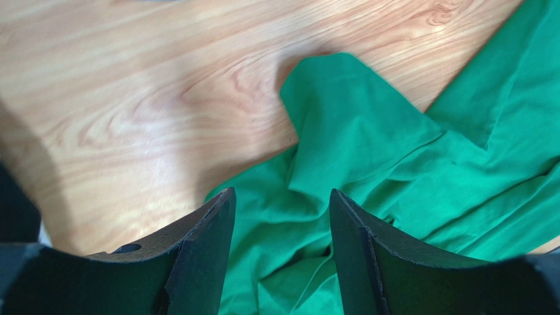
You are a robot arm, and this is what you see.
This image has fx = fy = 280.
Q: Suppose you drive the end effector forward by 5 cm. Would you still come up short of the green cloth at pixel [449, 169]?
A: yep
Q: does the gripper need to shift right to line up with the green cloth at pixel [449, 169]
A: yep
